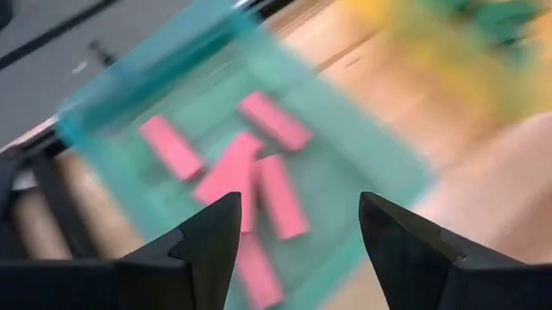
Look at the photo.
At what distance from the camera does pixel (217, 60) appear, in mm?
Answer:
319
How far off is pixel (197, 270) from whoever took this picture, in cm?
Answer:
6.2
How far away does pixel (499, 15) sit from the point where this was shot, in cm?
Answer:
26.7
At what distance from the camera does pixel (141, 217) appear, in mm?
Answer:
273
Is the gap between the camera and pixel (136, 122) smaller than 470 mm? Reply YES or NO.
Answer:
YES
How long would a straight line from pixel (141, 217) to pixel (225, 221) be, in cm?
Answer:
22.8
